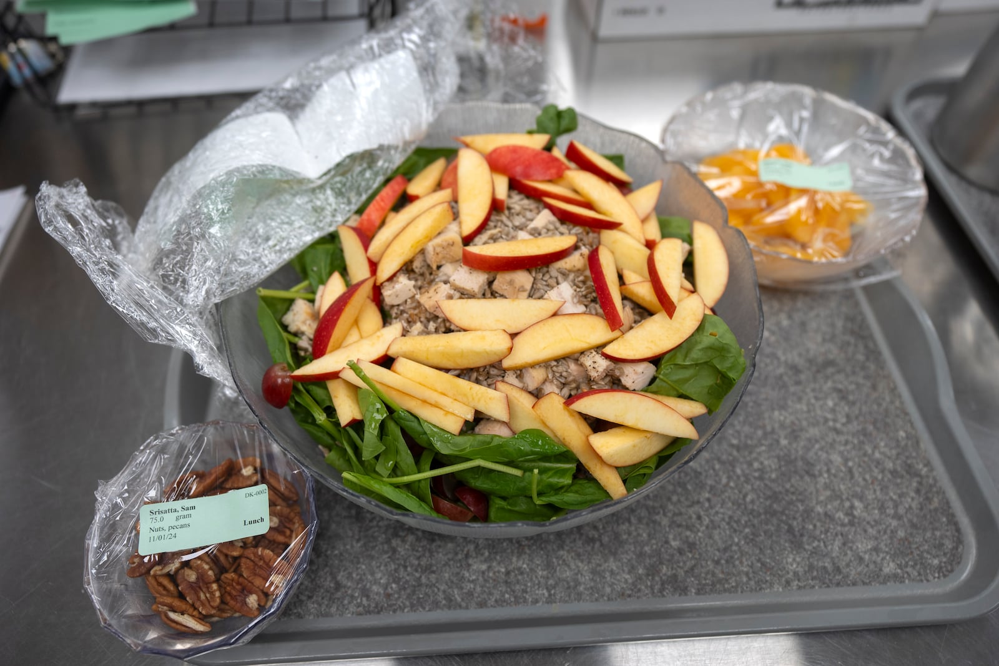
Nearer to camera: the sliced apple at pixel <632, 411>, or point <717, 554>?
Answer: the sliced apple at pixel <632, 411>
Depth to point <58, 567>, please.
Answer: ~410mm
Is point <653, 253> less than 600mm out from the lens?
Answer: yes
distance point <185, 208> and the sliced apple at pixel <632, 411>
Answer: ~256mm
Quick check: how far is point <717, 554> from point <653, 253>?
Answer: ~170mm
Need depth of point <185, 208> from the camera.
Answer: ~401mm
